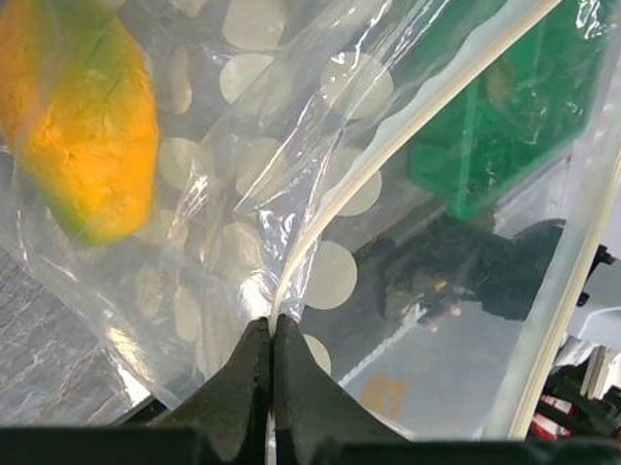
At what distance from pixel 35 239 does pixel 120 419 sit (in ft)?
0.49

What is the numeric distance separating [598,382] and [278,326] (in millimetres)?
1375

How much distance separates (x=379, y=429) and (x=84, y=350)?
277 mm

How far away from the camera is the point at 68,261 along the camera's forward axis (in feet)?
0.92

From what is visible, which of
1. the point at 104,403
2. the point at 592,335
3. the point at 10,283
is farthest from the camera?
the point at 592,335

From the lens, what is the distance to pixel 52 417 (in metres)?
0.31

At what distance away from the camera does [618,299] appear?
0.46 m

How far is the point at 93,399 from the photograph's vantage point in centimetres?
32.9

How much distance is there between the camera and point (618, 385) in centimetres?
131.0

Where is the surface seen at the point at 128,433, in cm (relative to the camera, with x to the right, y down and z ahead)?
(-1.2, 1.3, 3.4)

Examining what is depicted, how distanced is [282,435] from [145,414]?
1.054 ft

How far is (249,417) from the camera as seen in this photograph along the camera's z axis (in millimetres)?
85

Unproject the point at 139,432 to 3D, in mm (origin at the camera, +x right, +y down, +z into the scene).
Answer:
(-11, 13, 34)

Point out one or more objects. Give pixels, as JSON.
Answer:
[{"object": "bag", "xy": [78, 114]}, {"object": "zipper strip", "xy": [438, 93]}]

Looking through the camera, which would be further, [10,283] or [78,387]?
[78,387]

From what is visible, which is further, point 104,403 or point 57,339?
point 104,403

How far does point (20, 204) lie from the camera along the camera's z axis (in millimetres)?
254

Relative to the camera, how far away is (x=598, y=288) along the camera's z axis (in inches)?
18.27
